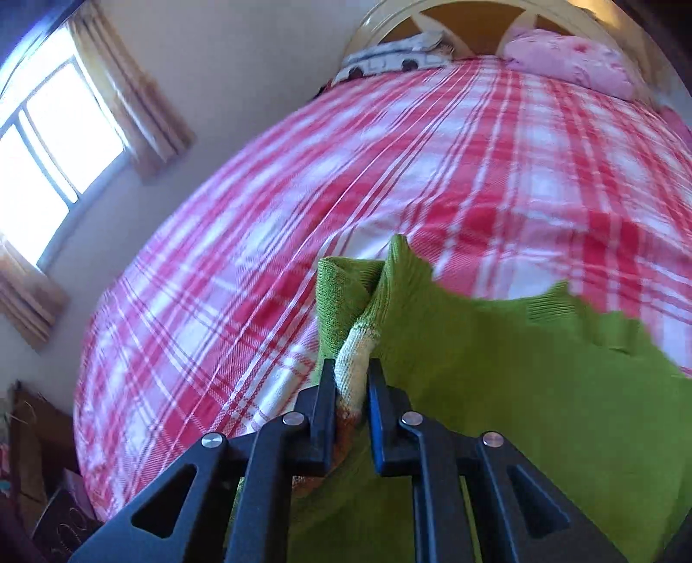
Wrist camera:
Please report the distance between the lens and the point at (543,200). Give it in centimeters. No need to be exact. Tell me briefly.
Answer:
The range from the camera to the point at (543,200) is 22 centimeters.
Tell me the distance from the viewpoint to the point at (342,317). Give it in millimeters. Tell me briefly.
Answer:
In this image, the depth of the point at (342,317) is roughly 124 millimeters.
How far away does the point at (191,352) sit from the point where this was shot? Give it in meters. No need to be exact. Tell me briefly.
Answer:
Seen from the camera, the point at (191,352) lies at a depth of 0.28 meters.
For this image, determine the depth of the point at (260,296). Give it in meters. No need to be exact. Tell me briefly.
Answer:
The point at (260,296) has a depth from the camera of 0.29 meters.
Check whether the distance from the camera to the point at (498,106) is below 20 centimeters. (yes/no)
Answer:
No.
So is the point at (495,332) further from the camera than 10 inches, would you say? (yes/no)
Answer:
No.
